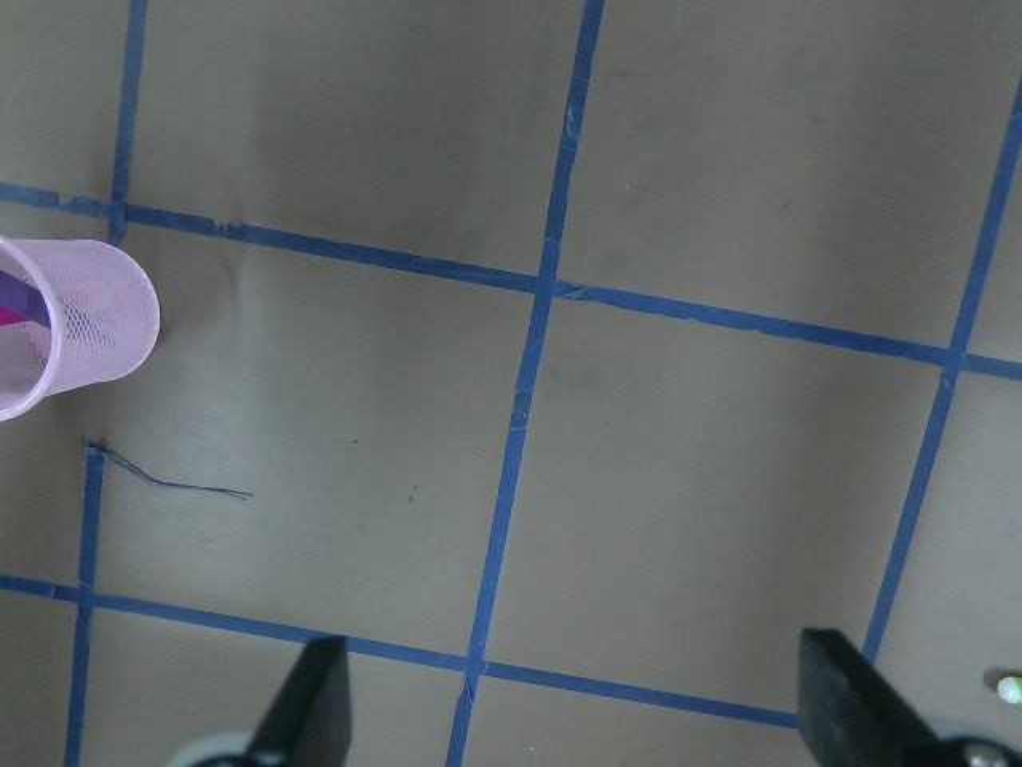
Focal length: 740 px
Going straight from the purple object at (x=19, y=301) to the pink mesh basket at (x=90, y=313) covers 34 mm.
